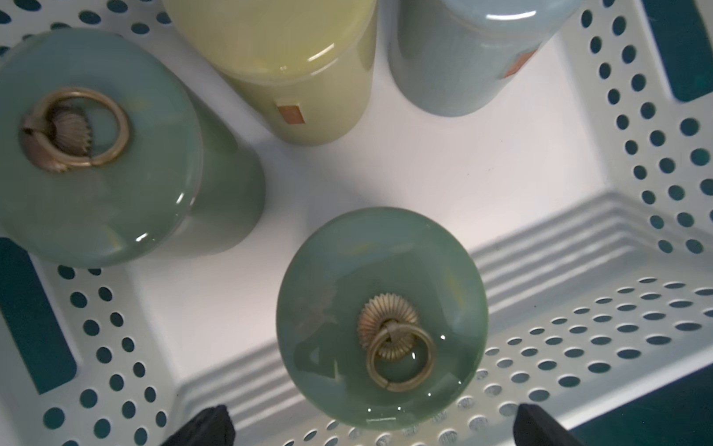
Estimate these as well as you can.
<question>Which sits further from the lens, the white perforated basket at (644, 322) or pixel (338, 58)?</question>
<answer>white perforated basket at (644, 322)</answer>
<question>Which of these is closer to the viewer: pixel (463, 225) or pixel (131, 52)?</question>
<answer>pixel (131, 52)</answer>
<question>Tell me the distance from the viewpoint to pixel (190, 95). [mm] Digits only.</question>
<answer>122</answer>
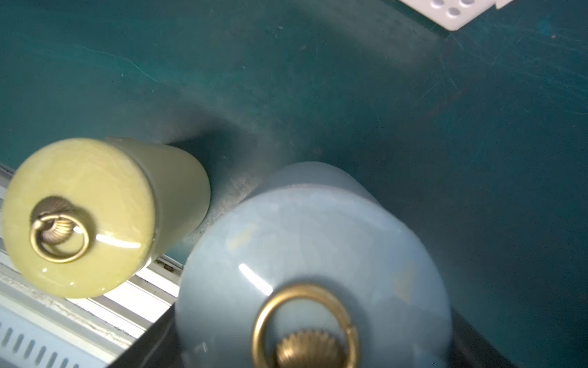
<question>Which sits further from the lens, pixel (164, 105) or pixel (229, 276)?</question>
<answer>pixel (164, 105)</answer>
<question>Which of these is closer to the viewer: pixel (298, 84) or pixel (224, 297)?</question>
<answer>pixel (224, 297)</answer>
<question>Tell me the distance from the viewpoint to pixel (479, 271). [mm] Digits only.</question>
<answer>223</answer>
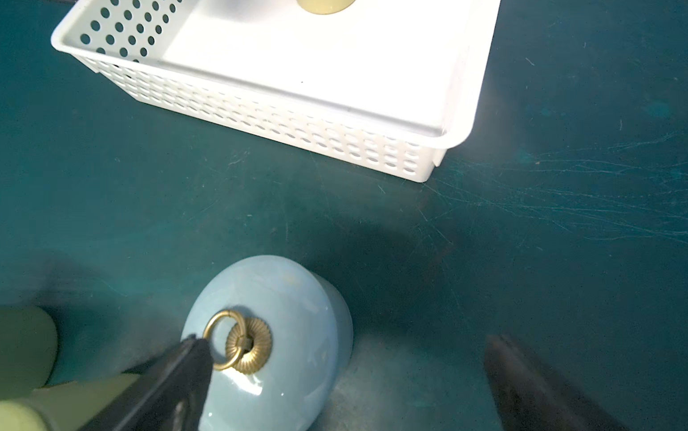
<question>Which sits further from the lens, pixel (457, 119) or the pale blue canister at (285, 351)?</question>
<answer>pixel (457, 119)</answer>
<question>Which of these is closer to the viewer: pixel (541, 428) or pixel (181, 269)?</question>
<answer>pixel (541, 428)</answer>
<question>Tell me the distance from the viewpoint to pixel (588, 220). [mm] Digits only.</question>
<answer>237</answer>
